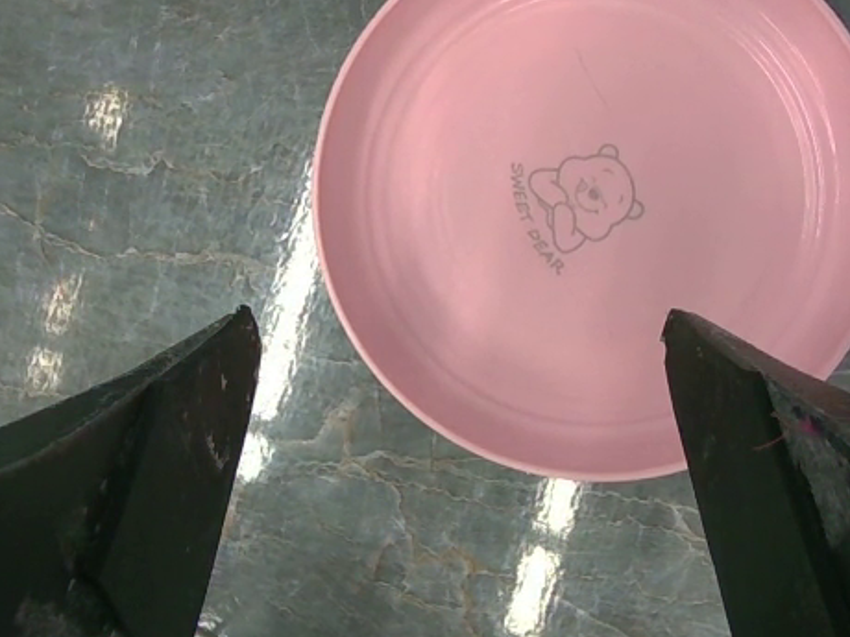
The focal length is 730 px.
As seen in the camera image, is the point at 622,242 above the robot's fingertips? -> yes
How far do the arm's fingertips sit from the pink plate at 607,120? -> 14.6 centimeters
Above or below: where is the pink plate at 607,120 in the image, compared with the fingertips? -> above
